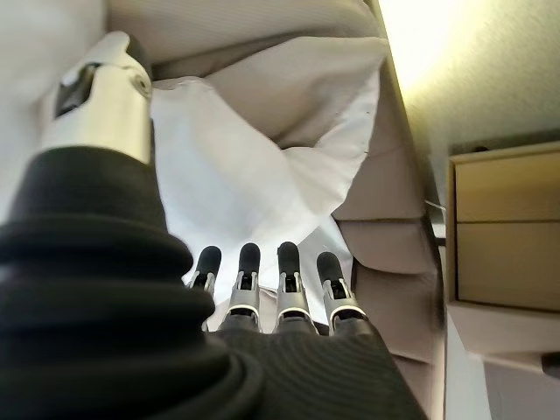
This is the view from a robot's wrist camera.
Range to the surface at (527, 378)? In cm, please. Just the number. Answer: 56.3
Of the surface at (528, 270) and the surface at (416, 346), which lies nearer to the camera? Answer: surface at (528, 270)
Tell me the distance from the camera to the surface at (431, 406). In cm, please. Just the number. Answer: 57.1
